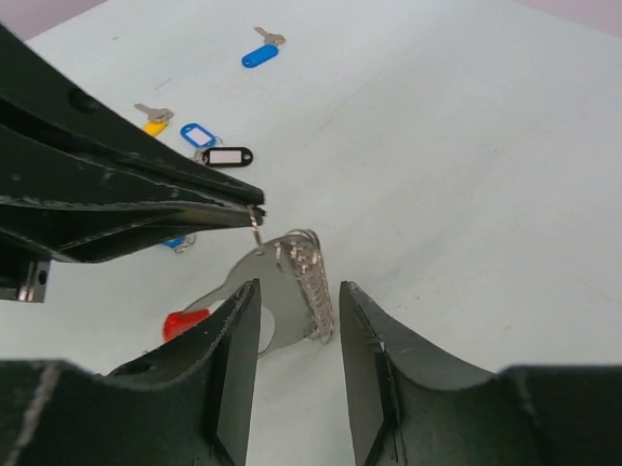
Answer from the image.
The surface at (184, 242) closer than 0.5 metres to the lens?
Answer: yes
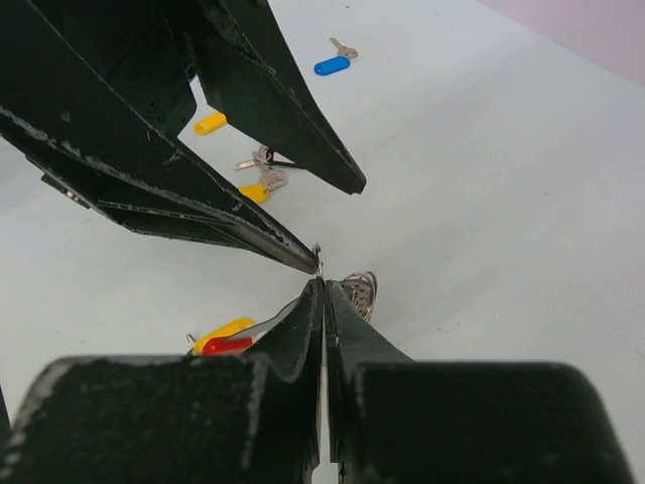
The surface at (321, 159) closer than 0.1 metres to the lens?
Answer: no
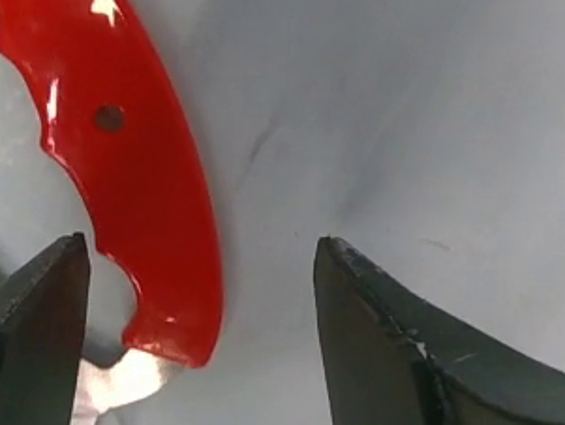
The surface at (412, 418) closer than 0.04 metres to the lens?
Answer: no
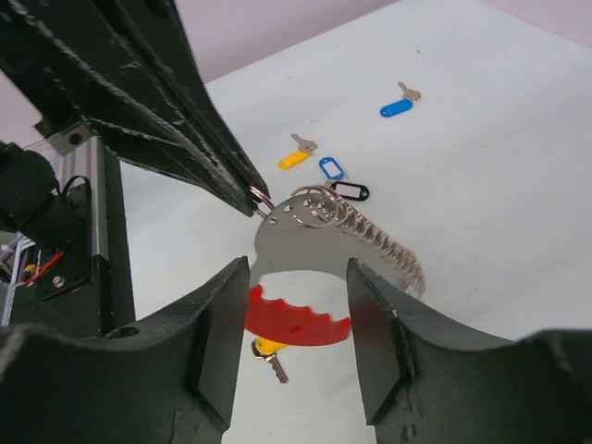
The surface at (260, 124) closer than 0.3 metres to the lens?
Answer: no
